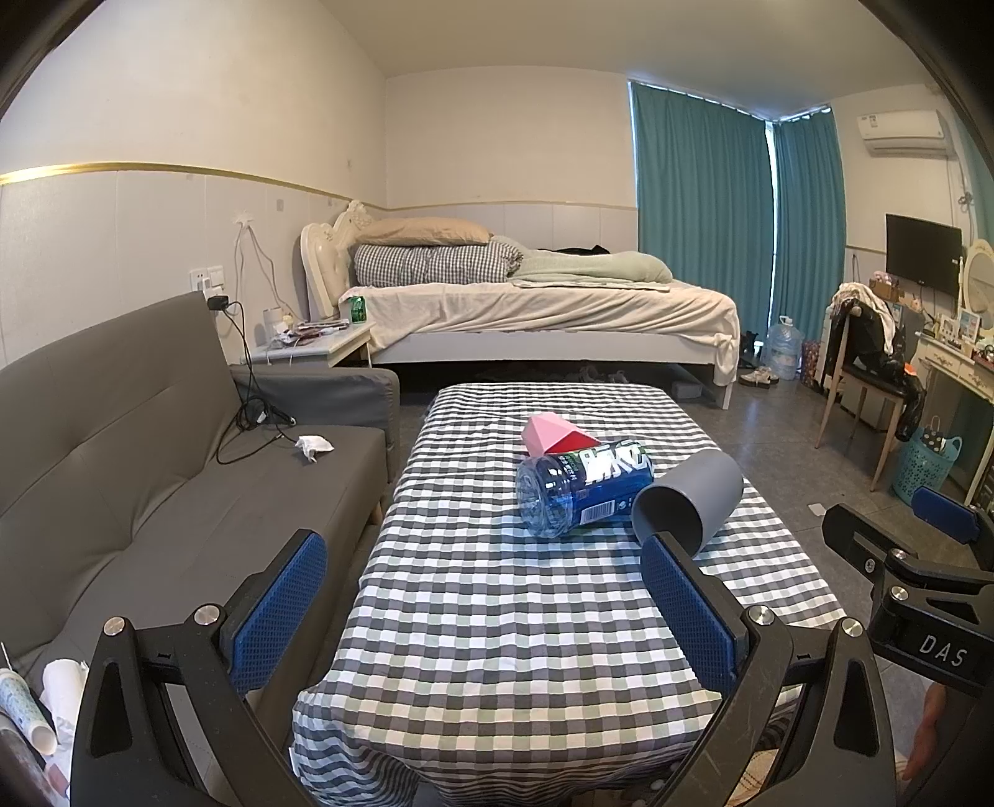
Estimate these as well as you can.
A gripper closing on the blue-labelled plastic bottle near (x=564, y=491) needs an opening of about 6.0 cm.
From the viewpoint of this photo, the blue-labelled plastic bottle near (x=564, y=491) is 29.0 cm away.
